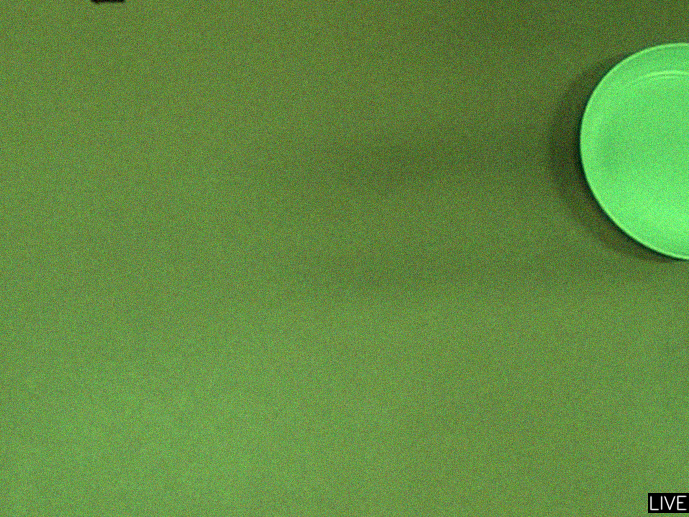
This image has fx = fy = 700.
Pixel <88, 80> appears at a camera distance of 63 cm.
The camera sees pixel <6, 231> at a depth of 60 cm.
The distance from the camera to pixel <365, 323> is 61 cm.
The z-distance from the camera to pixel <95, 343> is 59 cm.
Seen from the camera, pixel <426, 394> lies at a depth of 61 cm.
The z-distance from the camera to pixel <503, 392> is 61 cm.
